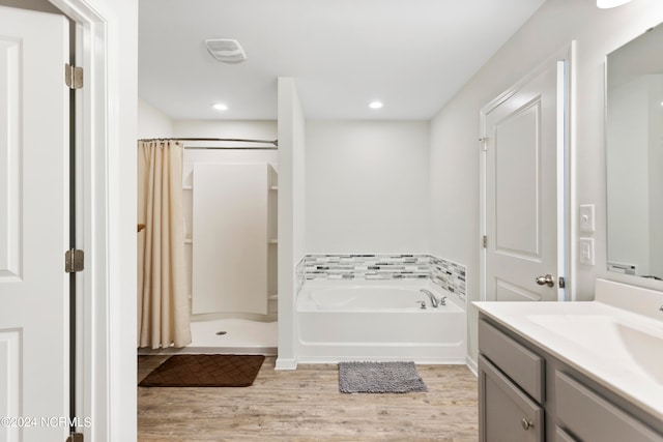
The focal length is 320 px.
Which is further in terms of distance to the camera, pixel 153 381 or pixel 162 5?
pixel 153 381

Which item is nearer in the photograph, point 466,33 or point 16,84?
point 16,84

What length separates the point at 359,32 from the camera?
2.04 m

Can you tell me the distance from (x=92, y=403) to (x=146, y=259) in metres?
1.86

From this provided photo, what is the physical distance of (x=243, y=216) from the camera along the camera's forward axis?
12.4 ft

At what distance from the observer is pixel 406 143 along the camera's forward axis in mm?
3803

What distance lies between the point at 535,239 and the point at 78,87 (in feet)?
7.20

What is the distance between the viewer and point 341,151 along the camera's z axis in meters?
3.78

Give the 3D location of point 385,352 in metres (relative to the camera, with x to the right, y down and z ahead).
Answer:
(0.47, 1.13, 2.78)

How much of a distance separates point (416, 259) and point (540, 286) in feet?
6.83

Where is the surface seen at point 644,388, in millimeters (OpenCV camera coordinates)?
(640, 343, 663)

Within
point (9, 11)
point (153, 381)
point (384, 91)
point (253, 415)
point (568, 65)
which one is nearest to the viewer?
point (9, 11)

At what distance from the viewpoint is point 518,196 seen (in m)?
1.90

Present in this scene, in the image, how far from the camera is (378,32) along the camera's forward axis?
6.72ft

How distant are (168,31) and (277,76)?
86 cm

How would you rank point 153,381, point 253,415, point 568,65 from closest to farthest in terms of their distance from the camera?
point 568,65 → point 253,415 → point 153,381

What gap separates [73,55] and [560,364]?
194cm

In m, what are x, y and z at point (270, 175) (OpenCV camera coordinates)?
(-0.71, -0.54, 3.82)

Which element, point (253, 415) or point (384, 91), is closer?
point (253, 415)

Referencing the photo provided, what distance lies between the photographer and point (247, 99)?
10.6 ft

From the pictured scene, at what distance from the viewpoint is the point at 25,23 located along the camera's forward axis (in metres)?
1.17

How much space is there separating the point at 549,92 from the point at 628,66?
1.22ft

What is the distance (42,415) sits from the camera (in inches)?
46.4
